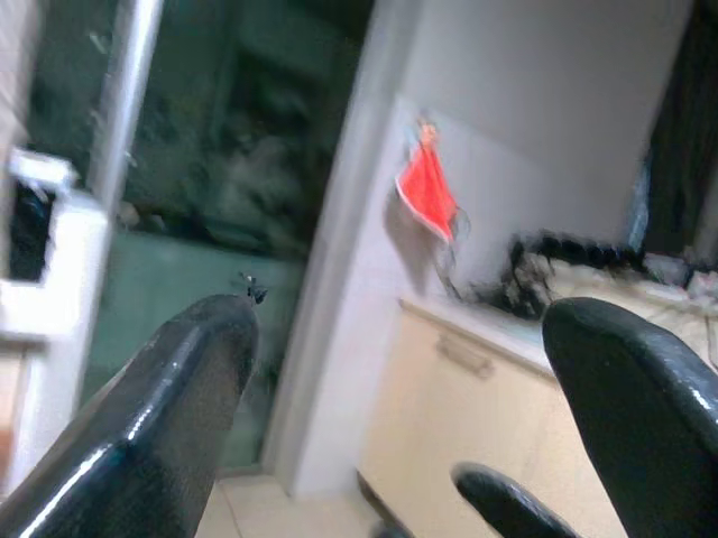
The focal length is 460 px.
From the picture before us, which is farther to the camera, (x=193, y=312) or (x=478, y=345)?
(x=478, y=345)

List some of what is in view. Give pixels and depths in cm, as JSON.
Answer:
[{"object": "red cloth", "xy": [429, 193], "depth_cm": 117.5}]

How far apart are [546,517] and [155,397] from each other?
0.163 meters

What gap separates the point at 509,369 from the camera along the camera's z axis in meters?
1.053

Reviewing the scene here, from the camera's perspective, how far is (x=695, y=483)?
0.061m

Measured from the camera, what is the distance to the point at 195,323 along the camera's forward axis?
0.251 ft

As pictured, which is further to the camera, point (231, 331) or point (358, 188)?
point (358, 188)

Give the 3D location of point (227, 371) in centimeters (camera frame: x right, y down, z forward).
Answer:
(-2.5, 1.8, 8.3)

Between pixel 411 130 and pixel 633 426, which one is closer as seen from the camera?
pixel 633 426

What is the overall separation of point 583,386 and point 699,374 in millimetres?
23

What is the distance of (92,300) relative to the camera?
91.8cm

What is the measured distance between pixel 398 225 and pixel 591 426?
1.138 meters

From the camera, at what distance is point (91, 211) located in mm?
882

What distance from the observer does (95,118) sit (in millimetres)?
883

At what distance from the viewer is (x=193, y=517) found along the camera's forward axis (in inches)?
2.93

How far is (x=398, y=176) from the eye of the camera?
1160mm

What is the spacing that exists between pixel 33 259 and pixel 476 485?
598 mm

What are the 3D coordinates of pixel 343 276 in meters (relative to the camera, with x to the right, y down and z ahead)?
(-0.054, 0.013, 1.204)
